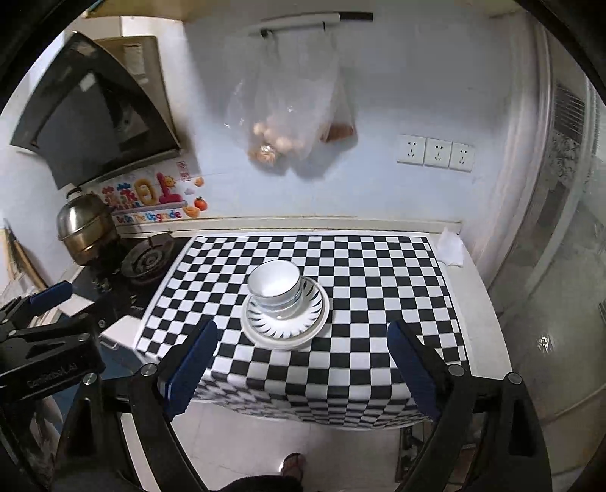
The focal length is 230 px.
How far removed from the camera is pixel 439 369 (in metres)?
0.074

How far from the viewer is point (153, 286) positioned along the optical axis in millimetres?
667

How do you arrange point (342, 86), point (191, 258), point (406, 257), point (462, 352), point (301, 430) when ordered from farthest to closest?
point (301, 430), point (191, 258), point (406, 257), point (342, 86), point (462, 352)

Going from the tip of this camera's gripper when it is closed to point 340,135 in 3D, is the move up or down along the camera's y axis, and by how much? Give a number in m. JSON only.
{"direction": "up", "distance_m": 0.375}

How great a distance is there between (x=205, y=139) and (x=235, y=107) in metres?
0.226

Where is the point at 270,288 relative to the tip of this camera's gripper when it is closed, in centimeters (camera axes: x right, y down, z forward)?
(-6.1, 2.4, 33.9)

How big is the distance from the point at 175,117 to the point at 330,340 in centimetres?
83.0

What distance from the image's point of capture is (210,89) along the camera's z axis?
1.757 ft

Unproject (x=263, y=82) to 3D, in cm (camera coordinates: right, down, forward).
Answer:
(-9.6, -46.3, 48.2)

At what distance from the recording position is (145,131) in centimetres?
54.6

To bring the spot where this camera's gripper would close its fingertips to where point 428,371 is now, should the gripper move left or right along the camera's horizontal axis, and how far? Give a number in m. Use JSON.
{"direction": "right", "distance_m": 0.049}

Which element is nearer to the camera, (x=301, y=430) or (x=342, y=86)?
(x=342, y=86)

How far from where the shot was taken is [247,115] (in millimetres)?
524

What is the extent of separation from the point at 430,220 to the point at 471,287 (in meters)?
0.286

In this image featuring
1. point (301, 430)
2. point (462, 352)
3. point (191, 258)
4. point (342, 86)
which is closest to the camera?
point (462, 352)

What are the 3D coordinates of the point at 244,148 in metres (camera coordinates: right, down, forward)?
(-0.167, -0.329, 0.629)

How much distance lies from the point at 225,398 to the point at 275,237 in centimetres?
54.3

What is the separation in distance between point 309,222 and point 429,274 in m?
0.435

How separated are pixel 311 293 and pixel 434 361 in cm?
47.4

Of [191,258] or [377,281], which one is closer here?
[377,281]

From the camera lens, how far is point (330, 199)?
75.6 centimetres

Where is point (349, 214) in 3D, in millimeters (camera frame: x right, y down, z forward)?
(167, -150, 781)

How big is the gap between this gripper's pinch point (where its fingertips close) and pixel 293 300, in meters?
0.350

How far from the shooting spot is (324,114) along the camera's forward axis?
1.631 feet

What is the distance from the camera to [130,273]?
688 mm

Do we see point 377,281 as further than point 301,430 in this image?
No

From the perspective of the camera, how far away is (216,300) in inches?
24.19
